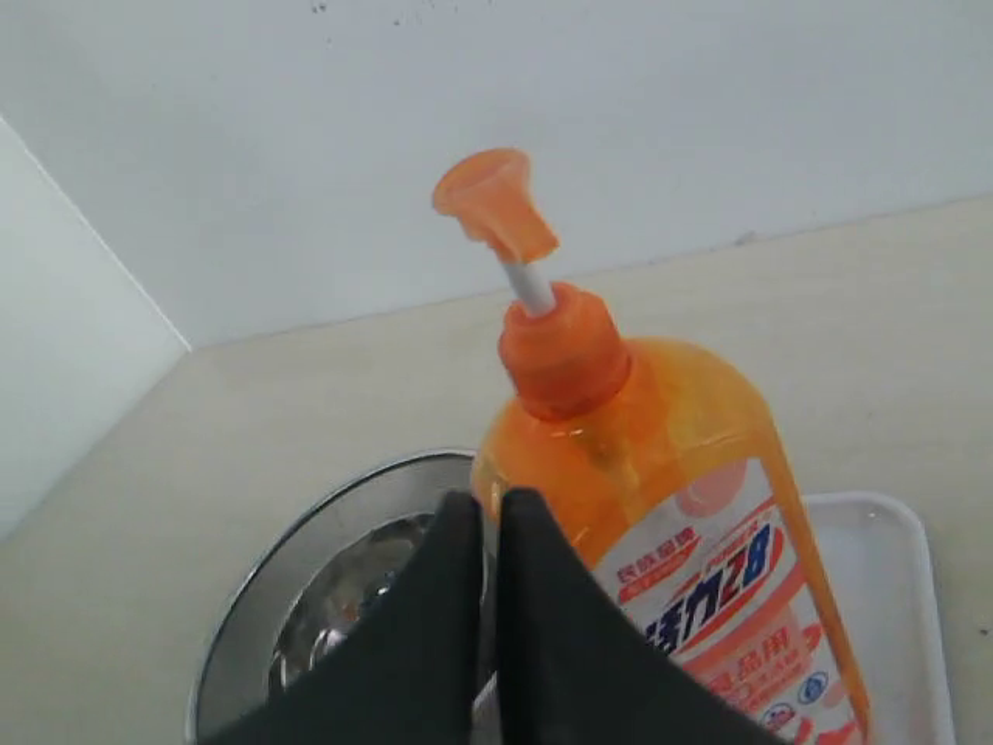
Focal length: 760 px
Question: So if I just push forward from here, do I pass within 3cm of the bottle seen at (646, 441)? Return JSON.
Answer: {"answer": false}

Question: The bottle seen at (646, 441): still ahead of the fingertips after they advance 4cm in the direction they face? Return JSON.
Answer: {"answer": true}

